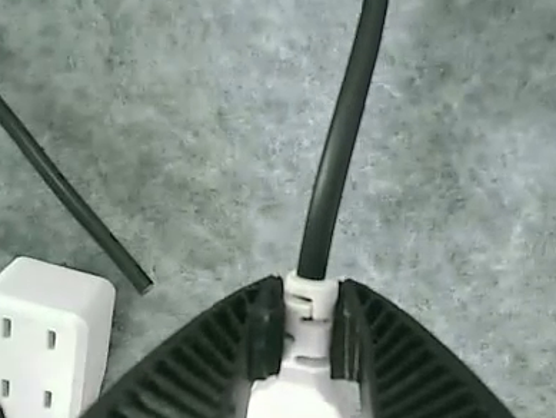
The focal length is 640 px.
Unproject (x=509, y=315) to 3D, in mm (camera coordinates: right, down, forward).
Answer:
(67, 31, 181)

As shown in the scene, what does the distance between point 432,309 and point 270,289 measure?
77 millimetres

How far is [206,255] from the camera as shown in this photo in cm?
19.0

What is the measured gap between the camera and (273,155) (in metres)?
0.18

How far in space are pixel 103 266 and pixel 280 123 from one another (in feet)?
0.23

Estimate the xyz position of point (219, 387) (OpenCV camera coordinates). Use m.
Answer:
(-0.009, 0.027, 0.100)

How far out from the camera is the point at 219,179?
181 mm

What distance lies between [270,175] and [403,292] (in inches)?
2.01

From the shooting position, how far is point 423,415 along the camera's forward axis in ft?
0.30

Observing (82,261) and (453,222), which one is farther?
(82,261)

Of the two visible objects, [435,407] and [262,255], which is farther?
[262,255]

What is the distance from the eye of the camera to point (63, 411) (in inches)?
7.39

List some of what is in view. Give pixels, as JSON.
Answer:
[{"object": "black cable", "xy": [362, 66]}, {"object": "two-prong plug", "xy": [303, 411]}]

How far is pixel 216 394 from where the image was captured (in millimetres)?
99

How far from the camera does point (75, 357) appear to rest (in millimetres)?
180

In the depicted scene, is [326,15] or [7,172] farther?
[7,172]

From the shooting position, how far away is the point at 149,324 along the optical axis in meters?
0.20
